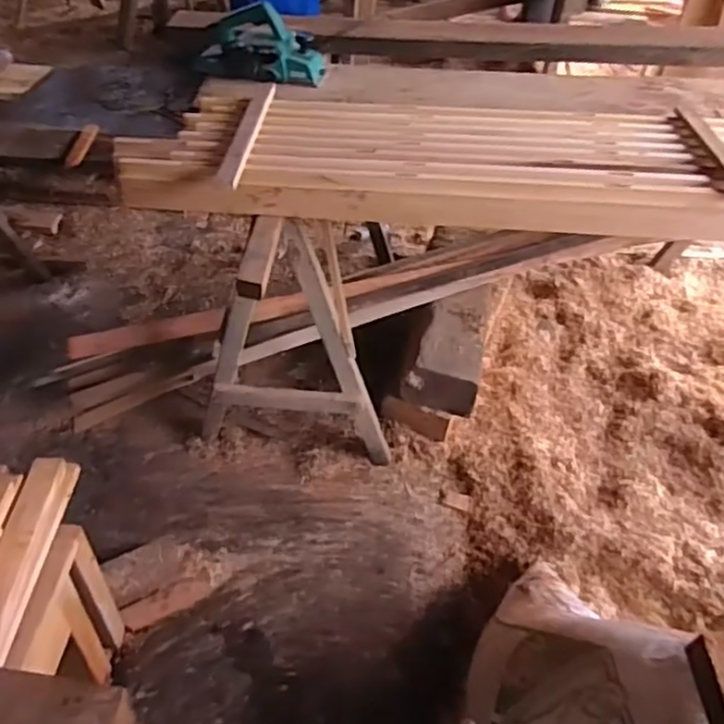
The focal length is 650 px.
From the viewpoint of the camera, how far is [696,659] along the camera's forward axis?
75.4 centimetres

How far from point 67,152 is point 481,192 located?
2.060 m

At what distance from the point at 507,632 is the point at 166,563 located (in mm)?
781

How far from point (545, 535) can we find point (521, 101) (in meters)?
1.081

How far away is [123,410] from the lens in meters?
1.862

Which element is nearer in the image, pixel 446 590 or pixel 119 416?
pixel 446 590

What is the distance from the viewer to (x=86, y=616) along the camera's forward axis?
1.233m

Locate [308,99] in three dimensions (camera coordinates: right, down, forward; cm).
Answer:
(-12.9, -62.9, 148.3)

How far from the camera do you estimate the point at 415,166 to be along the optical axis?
1.223 metres

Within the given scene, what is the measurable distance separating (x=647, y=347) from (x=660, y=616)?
927mm

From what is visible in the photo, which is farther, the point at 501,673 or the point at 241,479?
the point at 241,479

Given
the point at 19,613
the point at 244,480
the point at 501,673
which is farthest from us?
the point at 244,480

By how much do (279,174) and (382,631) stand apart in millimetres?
1038

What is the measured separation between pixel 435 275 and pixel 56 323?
125.4cm

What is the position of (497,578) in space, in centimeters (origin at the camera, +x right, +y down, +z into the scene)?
(31.6, 50.5, 162.8)

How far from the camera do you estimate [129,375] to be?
185.3cm

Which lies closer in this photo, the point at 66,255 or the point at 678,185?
the point at 678,185

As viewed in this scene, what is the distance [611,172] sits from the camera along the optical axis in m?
1.226

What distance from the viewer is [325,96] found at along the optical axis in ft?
4.986

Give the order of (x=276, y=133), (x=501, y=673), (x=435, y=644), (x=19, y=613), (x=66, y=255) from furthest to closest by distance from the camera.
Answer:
(x=66, y=255)
(x=435, y=644)
(x=276, y=133)
(x=501, y=673)
(x=19, y=613)

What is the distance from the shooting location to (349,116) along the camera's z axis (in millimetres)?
1420

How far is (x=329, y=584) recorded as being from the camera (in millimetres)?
1591

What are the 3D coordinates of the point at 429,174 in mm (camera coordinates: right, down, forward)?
(127, -360, 1213)
